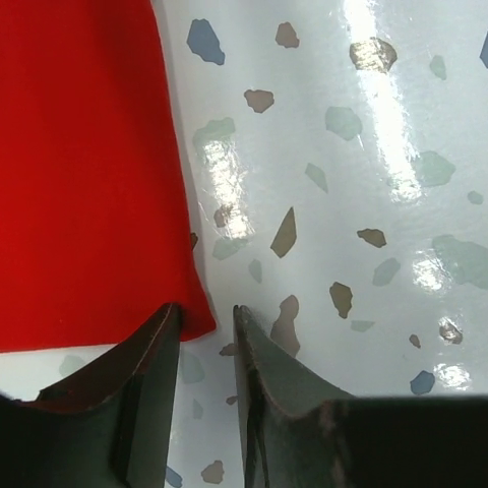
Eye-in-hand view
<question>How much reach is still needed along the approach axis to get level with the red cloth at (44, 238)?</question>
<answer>About 2.7 centimetres.</answer>
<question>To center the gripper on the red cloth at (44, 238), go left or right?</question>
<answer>Left.</answer>
